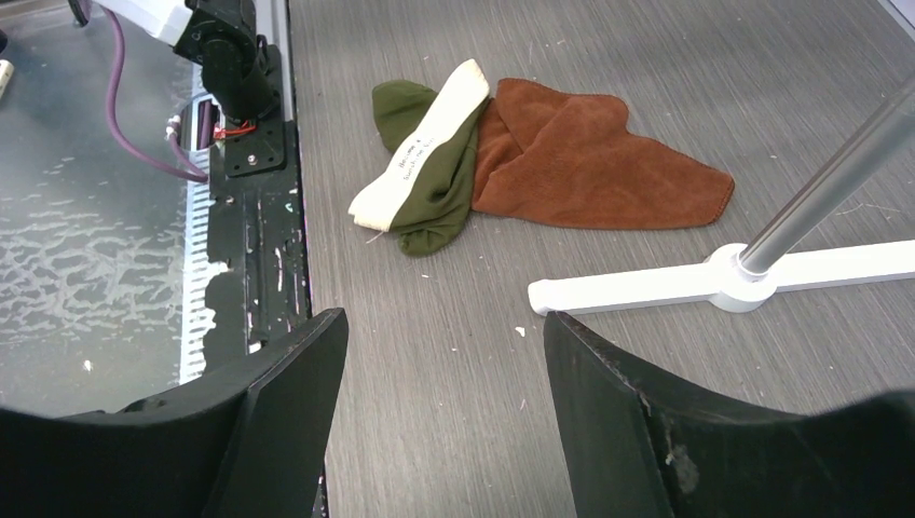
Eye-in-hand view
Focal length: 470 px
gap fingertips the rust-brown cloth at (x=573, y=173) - 33.1 centimetres
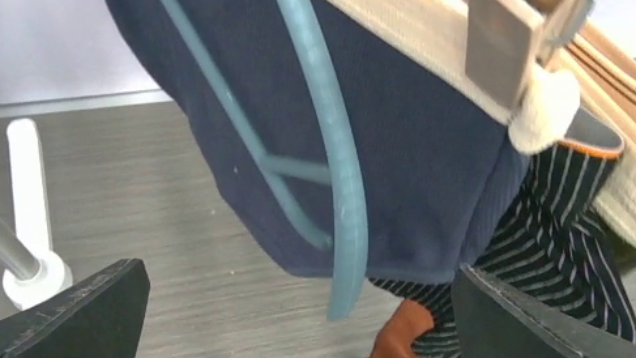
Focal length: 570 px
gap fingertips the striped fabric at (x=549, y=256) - 12.9 centimetres
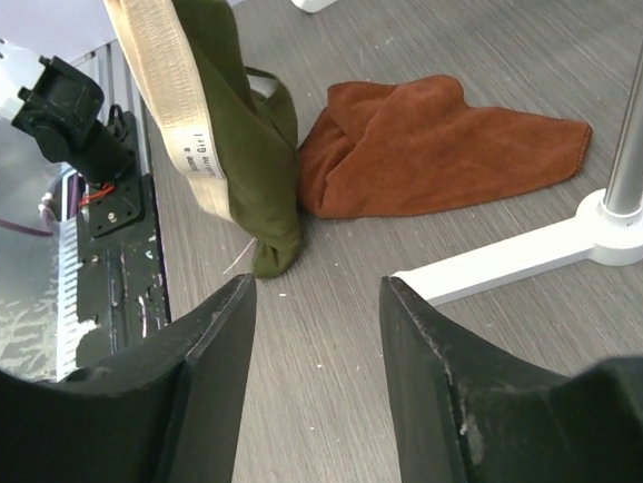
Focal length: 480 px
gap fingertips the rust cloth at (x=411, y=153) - 30.8 centimetres
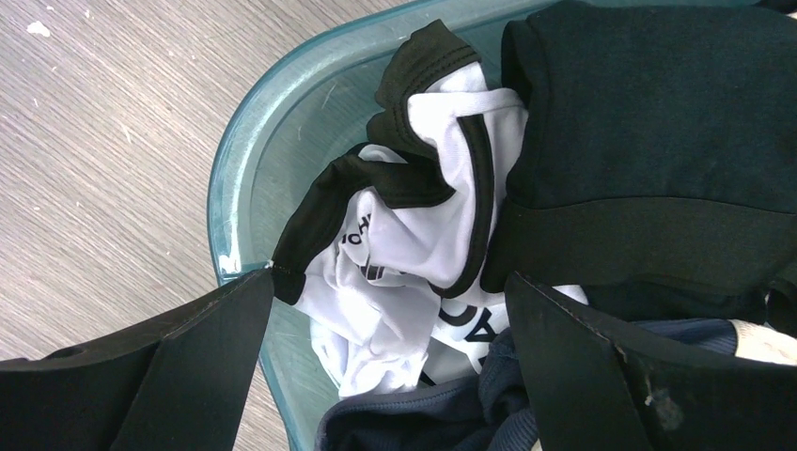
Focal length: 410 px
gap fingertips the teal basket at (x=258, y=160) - 6.3 centimetres
